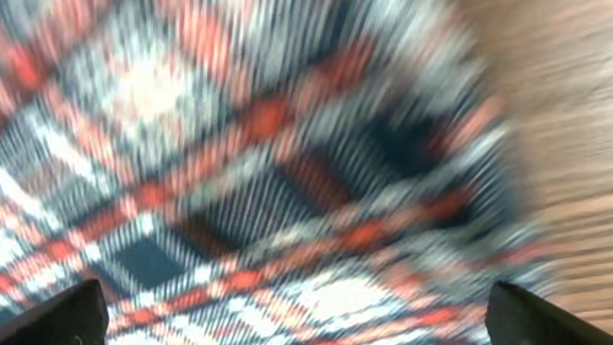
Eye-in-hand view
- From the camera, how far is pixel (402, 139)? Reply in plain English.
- 82 mm, roughly.
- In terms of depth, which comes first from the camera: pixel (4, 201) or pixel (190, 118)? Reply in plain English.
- Pixel (190, 118) is nearer the lens.
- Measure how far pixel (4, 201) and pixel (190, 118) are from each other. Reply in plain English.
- About 72 mm apart.
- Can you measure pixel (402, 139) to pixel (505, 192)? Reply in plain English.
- roughly 26 mm
